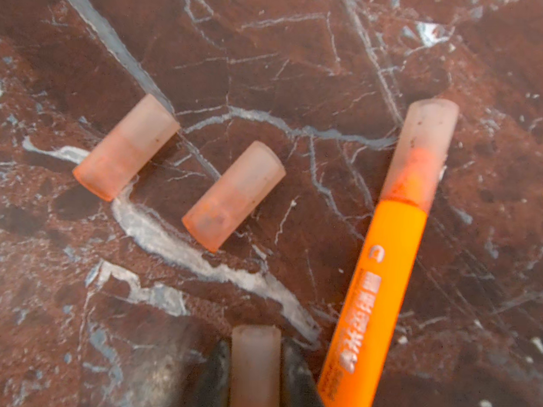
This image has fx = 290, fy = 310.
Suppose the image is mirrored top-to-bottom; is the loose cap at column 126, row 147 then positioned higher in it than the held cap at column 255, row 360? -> no
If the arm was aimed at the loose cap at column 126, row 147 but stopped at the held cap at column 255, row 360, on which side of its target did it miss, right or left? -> right
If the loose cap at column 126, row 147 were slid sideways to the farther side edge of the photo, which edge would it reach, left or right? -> right
